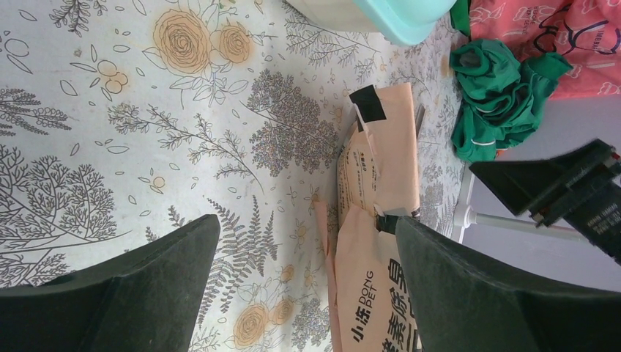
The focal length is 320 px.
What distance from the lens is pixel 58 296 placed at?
0.180 ft

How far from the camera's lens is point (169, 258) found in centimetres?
9.7

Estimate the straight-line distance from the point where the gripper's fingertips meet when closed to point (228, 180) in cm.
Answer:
11.6

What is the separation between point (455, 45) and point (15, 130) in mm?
649

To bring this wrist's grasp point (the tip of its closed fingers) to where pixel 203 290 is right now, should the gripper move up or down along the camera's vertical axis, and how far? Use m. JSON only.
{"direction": "down", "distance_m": 0.027}

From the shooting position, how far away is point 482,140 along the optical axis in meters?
0.653

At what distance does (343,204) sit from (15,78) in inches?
10.55

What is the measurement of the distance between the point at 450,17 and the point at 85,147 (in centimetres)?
60.1

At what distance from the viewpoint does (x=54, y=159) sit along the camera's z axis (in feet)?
0.530

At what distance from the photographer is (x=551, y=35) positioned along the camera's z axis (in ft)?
2.083

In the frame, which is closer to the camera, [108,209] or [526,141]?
[108,209]

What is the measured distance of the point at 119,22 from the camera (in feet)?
0.574

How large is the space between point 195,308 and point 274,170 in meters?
0.172

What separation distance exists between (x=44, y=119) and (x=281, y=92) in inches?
6.56

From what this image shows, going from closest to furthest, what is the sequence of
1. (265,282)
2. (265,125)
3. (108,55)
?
(108,55) < (265,125) < (265,282)

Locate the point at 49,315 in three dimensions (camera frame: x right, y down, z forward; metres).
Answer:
(-0.045, 0.023, 0.053)

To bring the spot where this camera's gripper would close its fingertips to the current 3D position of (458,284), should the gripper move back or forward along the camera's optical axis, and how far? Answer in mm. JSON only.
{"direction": "back", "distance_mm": 64}

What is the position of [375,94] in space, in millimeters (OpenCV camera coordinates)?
(50, -66, 247)

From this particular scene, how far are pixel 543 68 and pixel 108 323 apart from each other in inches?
32.20

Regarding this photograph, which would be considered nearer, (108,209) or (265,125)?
(108,209)

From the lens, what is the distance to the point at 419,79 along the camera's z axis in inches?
19.37

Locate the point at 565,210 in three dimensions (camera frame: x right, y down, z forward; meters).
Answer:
(0.251, 0.031, 0.308)

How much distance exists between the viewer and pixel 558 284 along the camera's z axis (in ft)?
0.225

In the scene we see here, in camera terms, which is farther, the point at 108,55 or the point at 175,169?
the point at 175,169

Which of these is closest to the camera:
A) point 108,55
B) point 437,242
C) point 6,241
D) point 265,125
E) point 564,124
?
point 437,242

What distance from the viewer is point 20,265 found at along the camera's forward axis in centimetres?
15.7

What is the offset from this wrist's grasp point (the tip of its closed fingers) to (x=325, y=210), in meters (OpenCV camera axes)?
(0.017, 0.015, 0.194)
